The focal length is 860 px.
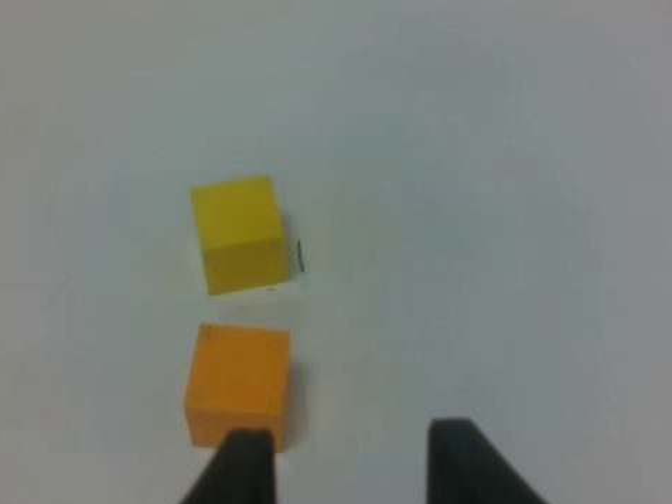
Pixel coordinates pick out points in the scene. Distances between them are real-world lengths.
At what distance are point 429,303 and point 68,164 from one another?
0.711 ft

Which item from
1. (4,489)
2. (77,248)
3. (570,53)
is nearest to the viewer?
(4,489)

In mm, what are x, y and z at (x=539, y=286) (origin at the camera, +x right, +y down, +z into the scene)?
(104, 18, 444)

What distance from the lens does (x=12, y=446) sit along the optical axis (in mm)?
377

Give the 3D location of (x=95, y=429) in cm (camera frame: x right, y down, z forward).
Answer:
(-10.7, 7.9, 38.4)

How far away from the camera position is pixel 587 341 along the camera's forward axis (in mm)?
424

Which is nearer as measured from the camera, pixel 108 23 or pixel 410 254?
pixel 410 254

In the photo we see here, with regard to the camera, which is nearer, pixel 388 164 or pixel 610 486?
pixel 610 486

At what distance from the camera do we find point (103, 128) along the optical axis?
50.2 cm

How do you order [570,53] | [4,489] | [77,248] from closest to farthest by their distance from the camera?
1. [4,489]
2. [77,248]
3. [570,53]

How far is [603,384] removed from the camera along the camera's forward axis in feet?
1.345

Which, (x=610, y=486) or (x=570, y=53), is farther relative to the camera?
(x=570, y=53)

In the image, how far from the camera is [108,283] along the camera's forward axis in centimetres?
43.4

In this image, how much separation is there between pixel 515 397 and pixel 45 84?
0.333 meters

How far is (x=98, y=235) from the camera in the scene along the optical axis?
1.485 ft

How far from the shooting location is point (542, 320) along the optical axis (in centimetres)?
43.1

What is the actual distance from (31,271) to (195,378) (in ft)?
0.420

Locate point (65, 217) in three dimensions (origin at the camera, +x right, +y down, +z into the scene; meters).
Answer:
(-0.145, -0.019, 0.459)

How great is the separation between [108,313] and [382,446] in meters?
0.149

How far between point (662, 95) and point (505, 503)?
498 mm

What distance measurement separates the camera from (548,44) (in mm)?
567

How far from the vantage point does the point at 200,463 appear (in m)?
0.376

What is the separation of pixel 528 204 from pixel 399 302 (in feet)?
0.330
